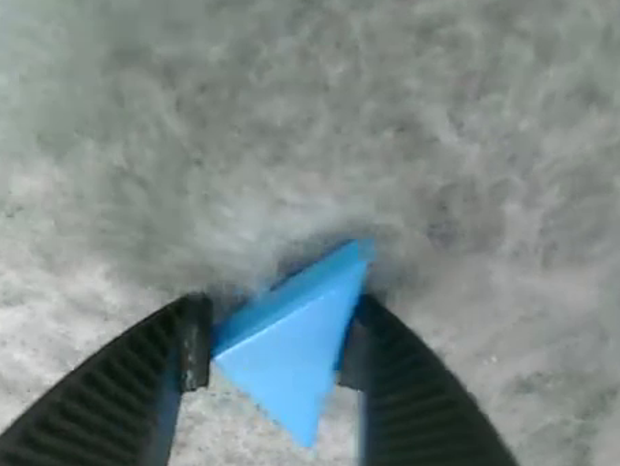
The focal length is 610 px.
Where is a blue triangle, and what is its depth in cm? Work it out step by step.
Location: (290, 347)
Endpoints: (236, 312), (343, 345)
Span in the image = √((343 − 236)² + (345 − 312)²) = 112 px
Physical span ≈ 2.0 cm
Distance = focal length × physical span / span in the image = 610 × 2.0 / 112 = 10.9 cm
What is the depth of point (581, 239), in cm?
10.8
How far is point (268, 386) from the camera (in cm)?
11.4
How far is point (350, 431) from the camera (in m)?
0.131
